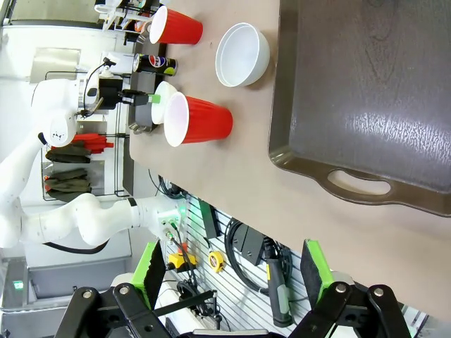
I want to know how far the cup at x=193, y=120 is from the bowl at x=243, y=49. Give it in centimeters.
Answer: The distance separating the cup at x=193, y=120 and the bowl at x=243, y=49 is roughly 16.5 cm.
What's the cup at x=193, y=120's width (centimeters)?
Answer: For the cup at x=193, y=120, the width is 7.7 cm.
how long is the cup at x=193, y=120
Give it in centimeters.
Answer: The object referred to as the cup at x=193, y=120 is roughly 12.7 cm long.
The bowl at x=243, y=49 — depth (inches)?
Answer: From the lens, the bowl at x=243, y=49 is about 17.0 in away.
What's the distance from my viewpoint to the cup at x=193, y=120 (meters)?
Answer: The cup at x=193, y=120 lies at roughly 0.414 m from the camera.
